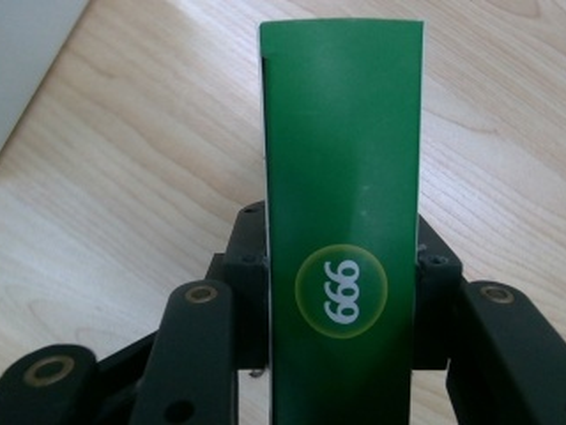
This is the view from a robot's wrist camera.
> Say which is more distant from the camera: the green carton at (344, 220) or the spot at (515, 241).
The spot at (515, 241).
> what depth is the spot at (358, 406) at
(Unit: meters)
0.078 m.
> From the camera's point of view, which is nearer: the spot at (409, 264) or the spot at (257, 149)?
The spot at (409, 264).
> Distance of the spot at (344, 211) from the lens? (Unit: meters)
0.072 m.
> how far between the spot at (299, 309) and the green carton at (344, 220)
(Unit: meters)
0.019 m.
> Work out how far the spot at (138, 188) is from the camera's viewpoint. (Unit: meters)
0.209 m.
